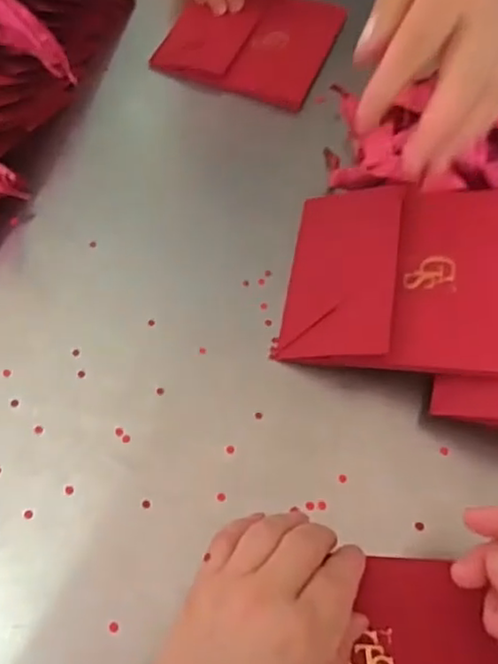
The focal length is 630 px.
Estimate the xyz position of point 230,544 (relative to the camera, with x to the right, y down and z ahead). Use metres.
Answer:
(-0.011, 0.110, 0.331)

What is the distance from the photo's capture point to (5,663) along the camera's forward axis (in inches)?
12.11

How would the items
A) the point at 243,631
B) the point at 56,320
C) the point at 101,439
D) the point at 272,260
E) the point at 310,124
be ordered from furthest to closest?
the point at 310,124, the point at 272,260, the point at 56,320, the point at 101,439, the point at 243,631

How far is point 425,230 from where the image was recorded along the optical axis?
44.5cm

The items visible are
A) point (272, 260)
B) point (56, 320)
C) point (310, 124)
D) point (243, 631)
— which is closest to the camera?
point (243, 631)

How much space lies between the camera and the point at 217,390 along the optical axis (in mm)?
405

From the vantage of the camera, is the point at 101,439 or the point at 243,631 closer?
the point at 243,631

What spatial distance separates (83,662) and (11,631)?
41 millimetres

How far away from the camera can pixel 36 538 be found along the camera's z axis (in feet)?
1.123

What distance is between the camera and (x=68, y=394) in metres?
0.386

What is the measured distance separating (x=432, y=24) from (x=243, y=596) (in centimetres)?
30.8

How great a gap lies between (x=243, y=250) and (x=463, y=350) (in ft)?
0.529

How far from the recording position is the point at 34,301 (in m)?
0.425

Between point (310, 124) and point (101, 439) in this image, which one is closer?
point (101, 439)

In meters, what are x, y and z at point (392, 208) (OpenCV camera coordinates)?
(0.094, -0.085, 0.452)

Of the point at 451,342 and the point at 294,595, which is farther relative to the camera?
the point at 451,342

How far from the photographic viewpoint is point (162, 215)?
1.555ft

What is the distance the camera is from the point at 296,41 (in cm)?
56.9

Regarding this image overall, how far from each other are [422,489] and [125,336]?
8.03 inches

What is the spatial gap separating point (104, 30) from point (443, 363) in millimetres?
421

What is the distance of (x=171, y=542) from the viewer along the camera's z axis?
35.4 centimetres

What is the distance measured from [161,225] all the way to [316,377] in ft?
0.530

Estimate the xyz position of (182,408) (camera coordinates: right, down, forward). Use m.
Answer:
(-0.043, 0.048, 0.395)
